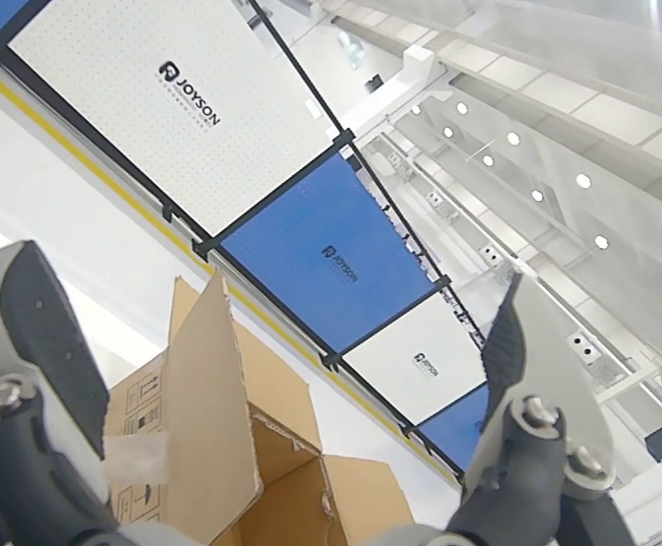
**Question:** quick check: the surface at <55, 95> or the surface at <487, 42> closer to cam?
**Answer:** The surface at <55, 95>

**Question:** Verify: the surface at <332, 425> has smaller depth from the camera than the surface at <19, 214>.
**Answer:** No

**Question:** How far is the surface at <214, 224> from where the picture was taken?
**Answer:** 2.80 m

